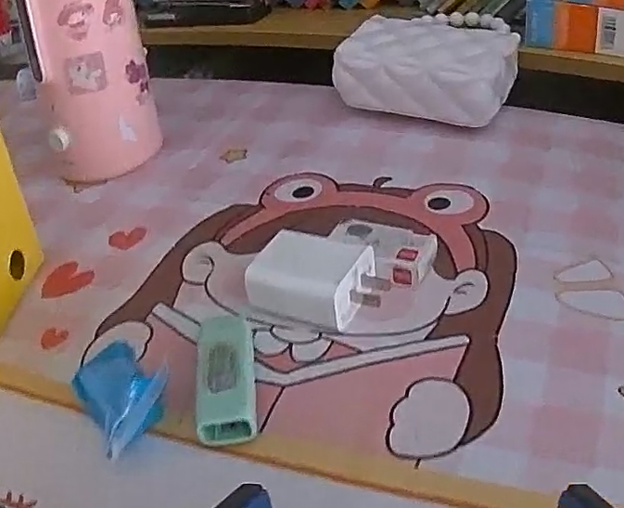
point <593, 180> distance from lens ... 41.9 centimetres.
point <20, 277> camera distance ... 38.8 centimetres.
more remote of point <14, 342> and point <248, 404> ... Point <14, 342>.
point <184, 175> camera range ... 47.8 centimetres.
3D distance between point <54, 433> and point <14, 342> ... 8.0 centimetres.
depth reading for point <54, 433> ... 29.9 centimetres.
